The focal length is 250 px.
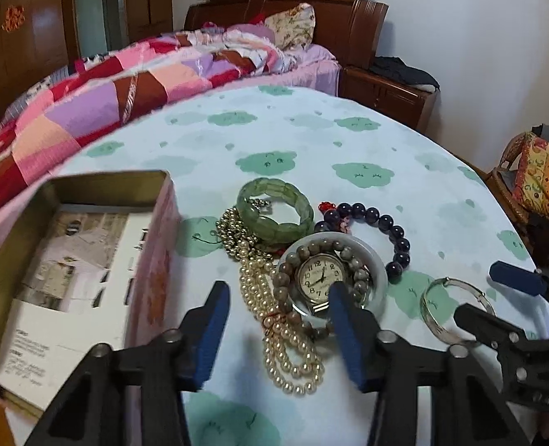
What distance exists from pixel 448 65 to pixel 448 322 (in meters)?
1.655

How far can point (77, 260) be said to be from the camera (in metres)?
0.164

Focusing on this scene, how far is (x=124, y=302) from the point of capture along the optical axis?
5.84 inches

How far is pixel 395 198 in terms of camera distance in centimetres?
23.4

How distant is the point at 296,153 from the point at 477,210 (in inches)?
8.69

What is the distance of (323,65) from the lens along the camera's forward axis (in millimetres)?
1204

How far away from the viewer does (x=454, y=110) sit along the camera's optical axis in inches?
46.81

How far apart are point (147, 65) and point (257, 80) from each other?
0.482 meters

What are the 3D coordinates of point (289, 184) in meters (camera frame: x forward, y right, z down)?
(0.220, 0.013, -0.033)

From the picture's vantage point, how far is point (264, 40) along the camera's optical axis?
108.6 centimetres

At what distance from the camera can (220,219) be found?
202 mm

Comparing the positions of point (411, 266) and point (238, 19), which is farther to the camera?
point (238, 19)

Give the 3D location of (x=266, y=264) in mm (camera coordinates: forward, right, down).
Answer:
(176, -5, 29)

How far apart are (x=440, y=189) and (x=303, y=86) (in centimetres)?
107.6

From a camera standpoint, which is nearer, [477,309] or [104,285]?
[477,309]

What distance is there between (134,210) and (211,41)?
1415 mm

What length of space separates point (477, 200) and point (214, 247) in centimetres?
29.2

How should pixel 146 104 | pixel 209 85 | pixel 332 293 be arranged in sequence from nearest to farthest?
pixel 332 293 → pixel 146 104 → pixel 209 85

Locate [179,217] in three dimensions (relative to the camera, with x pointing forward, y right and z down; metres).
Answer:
(0.210, -0.083, -0.005)

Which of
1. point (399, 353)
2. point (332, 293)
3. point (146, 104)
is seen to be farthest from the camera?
point (146, 104)

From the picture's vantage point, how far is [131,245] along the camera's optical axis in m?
0.182

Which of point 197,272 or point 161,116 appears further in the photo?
point 161,116

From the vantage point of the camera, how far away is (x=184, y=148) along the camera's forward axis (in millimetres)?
284
